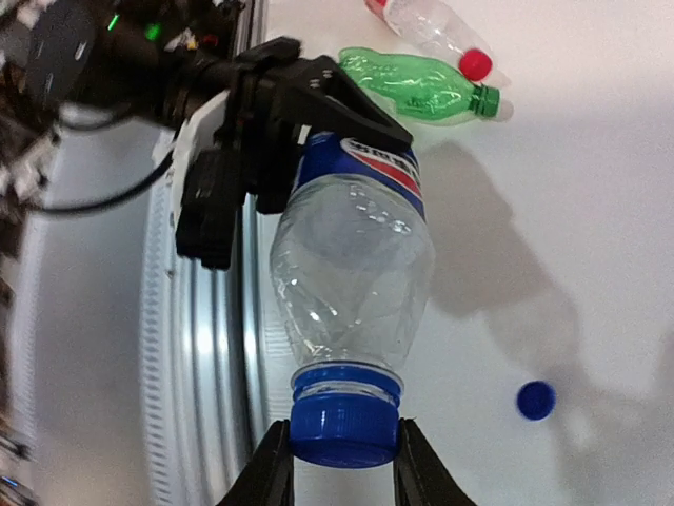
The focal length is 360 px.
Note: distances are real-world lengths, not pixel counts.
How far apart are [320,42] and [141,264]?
0.36 metres

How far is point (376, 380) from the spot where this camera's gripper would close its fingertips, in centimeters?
2.2

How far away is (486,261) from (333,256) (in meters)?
0.21

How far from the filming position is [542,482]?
212 mm

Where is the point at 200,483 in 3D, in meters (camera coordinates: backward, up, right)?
(-0.298, -0.237, -0.142)

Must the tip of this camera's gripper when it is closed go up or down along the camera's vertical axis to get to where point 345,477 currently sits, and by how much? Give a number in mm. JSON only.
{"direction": "down", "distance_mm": 137}

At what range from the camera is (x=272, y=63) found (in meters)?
0.17

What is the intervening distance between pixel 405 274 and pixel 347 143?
0.280 ft

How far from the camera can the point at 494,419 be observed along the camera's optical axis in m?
0.24

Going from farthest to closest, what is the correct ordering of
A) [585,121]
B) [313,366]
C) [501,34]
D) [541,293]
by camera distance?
[501,34] > [585,121] > [541,293] > [313,366]

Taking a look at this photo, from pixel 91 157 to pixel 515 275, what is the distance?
676 mm

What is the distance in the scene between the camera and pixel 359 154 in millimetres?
166

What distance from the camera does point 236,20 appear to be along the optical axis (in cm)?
48.2

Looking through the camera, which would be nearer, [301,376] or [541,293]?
[301,376]

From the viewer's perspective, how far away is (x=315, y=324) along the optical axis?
0.10 m

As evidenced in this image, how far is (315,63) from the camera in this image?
7.37 inches

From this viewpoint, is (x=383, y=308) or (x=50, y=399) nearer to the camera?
(x=383, y=308)

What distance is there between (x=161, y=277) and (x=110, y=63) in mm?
292

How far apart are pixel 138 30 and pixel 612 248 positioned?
1.226ft

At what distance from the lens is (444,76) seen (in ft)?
0.97

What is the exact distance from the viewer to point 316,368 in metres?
0.09

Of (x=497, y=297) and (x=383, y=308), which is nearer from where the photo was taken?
(x=383, y=308)

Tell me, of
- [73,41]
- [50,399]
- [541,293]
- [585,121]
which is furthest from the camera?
[50,399]

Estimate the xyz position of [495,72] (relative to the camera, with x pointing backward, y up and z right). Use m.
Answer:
(-0.325, 0.190, 0.166)

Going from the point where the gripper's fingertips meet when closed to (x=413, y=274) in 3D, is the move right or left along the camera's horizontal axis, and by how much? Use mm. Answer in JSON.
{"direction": "right", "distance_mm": 23}

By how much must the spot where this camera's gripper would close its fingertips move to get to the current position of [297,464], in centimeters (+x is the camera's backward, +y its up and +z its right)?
(-18.5, -13.4, -3.8)

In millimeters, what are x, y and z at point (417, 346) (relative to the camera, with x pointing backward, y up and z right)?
(-278, -76, 63)
